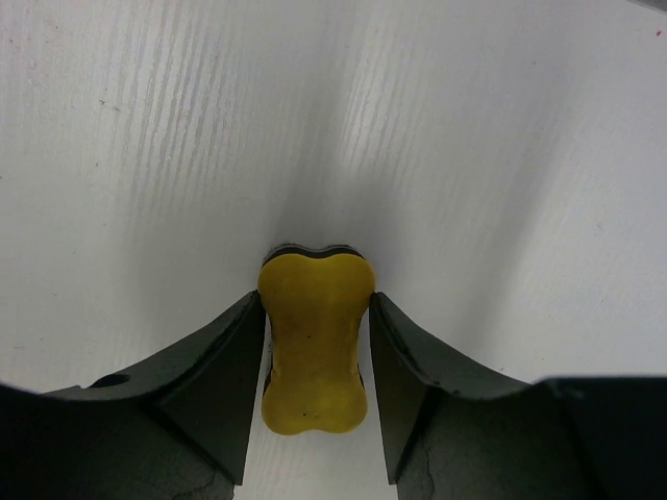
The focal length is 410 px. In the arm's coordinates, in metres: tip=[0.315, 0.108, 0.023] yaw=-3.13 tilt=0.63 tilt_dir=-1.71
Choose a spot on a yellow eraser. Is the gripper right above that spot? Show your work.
Yellow eraser: pixel (314, 349)
Going straight down, the gripper lands at: (317, 301)
Gap right in the image ~ -0.001 m
Gap up in the image ~ -0.014 m
Image right, in the arm's axes = (cos(yaw), sin(yaw)) = (cos(-3.13), sin(-3.13)) = (-1.000, -0.012)
Image up, in the arm's axes = (-sin(yaw), cos(yaw)) = (0.012, -1.000)
Move = gap right * image right + gap up * image up = -0.001 * (-1.000, -0.012) + (-0.014) * (0.012, -1.000) = (0.001, 0.014) m
Goal = tip + move = (0.315, 0.108) + (0.001, 0.014) = (0.316, 0.122) m
Length of the move = sqrt(0.001**2 + 0.014**2) = 0.014 m
Lined up (within 0.02 m)? 0.014 < 0.02, so yes
